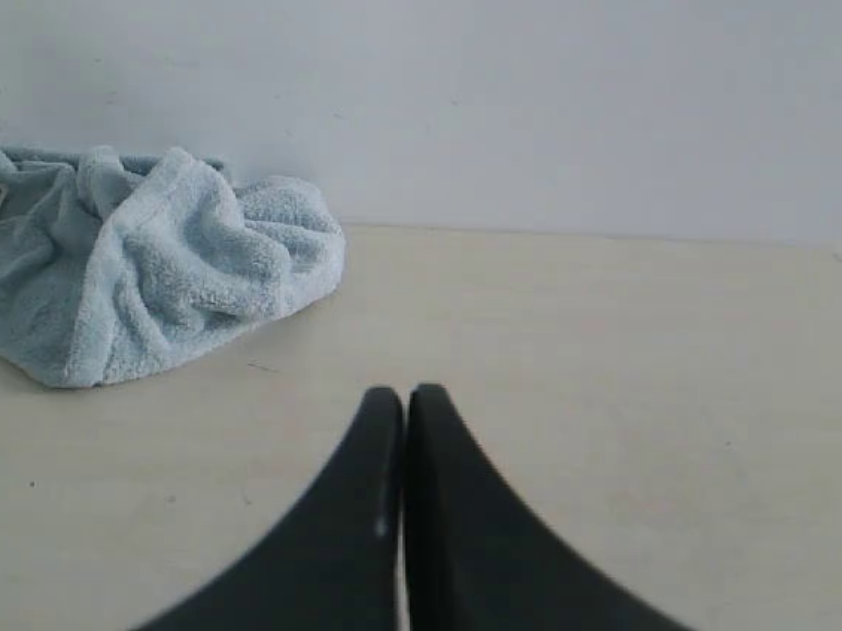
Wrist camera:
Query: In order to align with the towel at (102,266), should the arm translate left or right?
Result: left
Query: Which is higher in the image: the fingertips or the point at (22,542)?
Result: the fingertips
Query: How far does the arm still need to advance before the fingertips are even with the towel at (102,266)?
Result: 12.4 inches
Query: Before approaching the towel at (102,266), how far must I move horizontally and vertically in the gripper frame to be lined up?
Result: 7.2 inches to the left and 3.8 inches down
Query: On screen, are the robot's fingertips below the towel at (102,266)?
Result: yes
